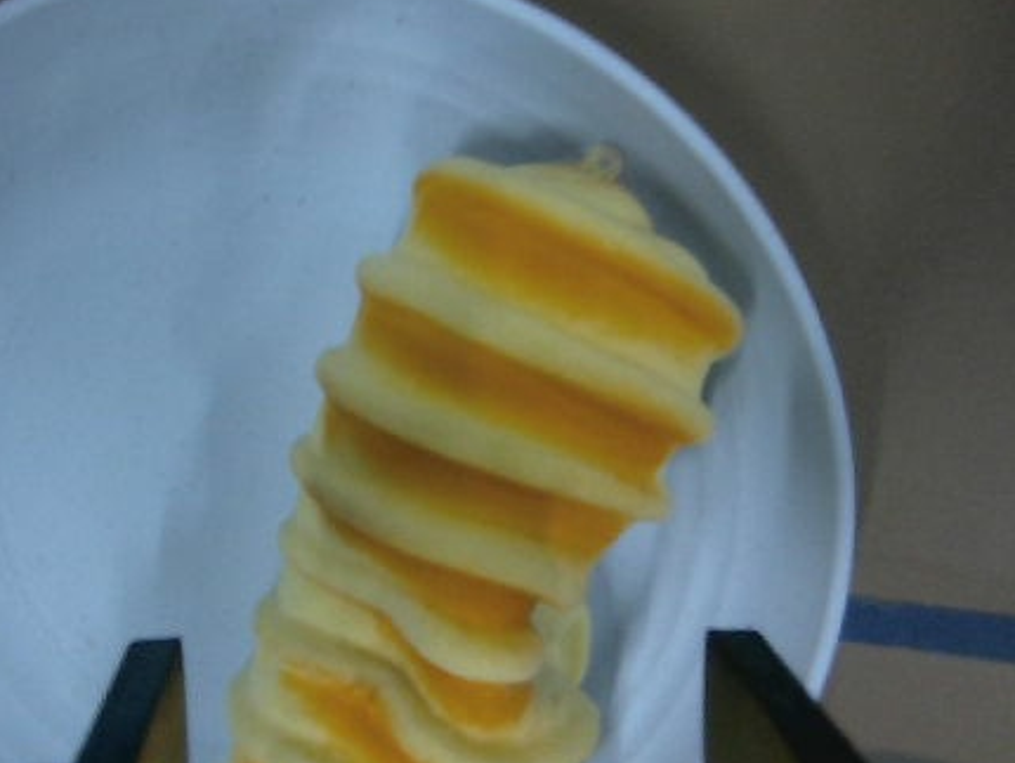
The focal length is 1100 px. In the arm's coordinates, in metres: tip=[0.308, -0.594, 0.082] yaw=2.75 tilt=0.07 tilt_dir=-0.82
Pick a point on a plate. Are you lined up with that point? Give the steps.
Plate: at (48, 296)
Where the gripper would land: (437, 583)
Offset right in the picture ≈ -0.082 m
Offset up in the picture ≈ 0.050 m
Picture right, in the arm's axes = (cos(yaw), sin(yaw)) = (cos(2.75), sin(2.75)) = (-0.924, 0.382)
Picture up, in the arm's axes = (-sin(yaw), cos(yaw)) = (-0.382, -0.924)
Move = offset right * picture right + offset up * picture up = -0.082 * (-0.924, 0.382) + 0.050 * (-0.382, -0.924) = (0.057, -0.078) m
New position = tip + move = (0.308, -0.594) + (0.057, -0.078) = (0.365, -0.672) m
Distance to move = sqrt(0.057^2 + (-0.078)^2) = 0.097 m
Lined up (within 0.02 m)? 0.097 >= 0.02, so no
